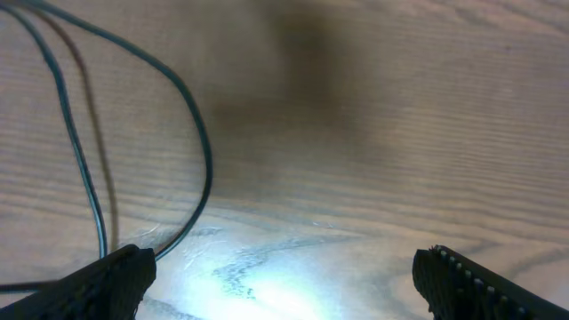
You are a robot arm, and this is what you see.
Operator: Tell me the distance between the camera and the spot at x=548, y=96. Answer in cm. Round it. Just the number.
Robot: 24
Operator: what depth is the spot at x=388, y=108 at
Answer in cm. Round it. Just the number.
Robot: 23
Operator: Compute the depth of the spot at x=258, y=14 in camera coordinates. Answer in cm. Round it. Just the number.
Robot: 22
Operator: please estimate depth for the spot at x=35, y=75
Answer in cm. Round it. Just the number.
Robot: 20
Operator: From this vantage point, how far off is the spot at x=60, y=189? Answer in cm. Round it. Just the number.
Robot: 20
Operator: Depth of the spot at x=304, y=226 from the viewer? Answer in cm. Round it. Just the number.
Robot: 22
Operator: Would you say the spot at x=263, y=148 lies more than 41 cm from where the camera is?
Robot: no
